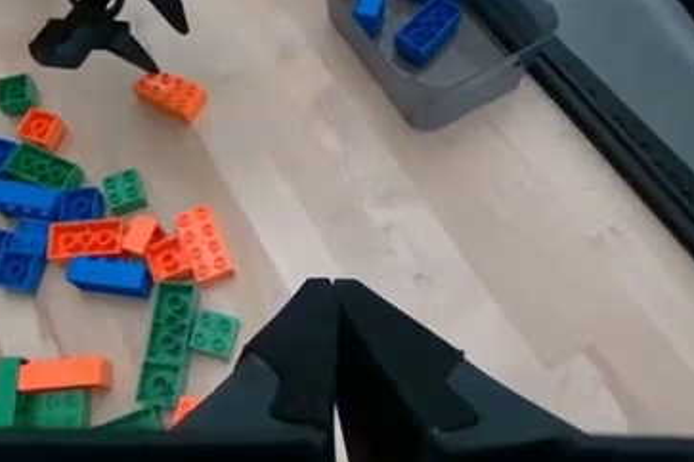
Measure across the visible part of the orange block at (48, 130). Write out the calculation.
True size ≈ 4.4 cm
Edge pixels: (21, 120), (64, 136)
Size in the image = √((64 - 21)² + (136 - 120)²) = 46 px
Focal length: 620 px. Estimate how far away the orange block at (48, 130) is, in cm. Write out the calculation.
Distance from the camera = focal length · true size / size in the image = 620 · 4.4 / 46 = 59.3 cm
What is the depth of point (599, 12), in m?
1.612
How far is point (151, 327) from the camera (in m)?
0.495
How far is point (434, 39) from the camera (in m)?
0.581
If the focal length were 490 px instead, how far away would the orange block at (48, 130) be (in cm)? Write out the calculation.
Distance from the camera = focal length · true size / size in the image = 490 · 4.4 / 46 = 46.9 cm
